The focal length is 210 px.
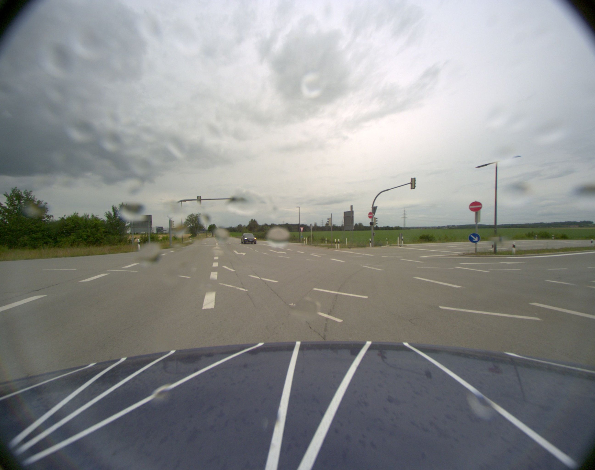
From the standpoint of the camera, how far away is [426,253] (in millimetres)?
17331

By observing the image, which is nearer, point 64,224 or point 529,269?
point 529,269

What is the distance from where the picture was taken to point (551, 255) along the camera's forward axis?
16.0 meters

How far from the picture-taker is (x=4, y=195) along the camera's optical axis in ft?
70.8

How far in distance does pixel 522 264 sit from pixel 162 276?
1831cm

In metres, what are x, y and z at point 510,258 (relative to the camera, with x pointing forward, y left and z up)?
(14.32, -14.53, -1.47)

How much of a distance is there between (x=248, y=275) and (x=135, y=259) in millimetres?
9835

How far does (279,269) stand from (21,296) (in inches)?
302

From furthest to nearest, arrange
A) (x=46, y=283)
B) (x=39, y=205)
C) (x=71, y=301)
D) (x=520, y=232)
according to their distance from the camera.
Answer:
(x=520, y=232) > (x=39, y=205) > (x=46, y=283) > (x=71, y=301)

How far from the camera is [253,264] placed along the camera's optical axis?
11080 millimetres

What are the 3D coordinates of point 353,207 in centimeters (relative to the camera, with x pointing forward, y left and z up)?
(2540, -666, 357)

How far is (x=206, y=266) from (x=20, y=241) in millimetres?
25687

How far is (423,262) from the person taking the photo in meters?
12.1

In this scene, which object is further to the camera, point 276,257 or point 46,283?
point 276,257

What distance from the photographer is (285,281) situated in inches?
286

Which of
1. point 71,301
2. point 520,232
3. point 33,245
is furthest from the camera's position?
point 520,232

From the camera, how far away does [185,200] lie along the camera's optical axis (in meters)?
25.2

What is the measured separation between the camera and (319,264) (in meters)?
11.2

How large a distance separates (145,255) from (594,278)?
24.4m

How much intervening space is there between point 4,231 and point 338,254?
1258 inches

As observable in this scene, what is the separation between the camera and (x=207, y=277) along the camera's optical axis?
792 cm

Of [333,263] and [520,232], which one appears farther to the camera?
[520,232]

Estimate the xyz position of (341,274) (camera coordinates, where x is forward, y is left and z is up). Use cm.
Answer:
(850, -173, -151)
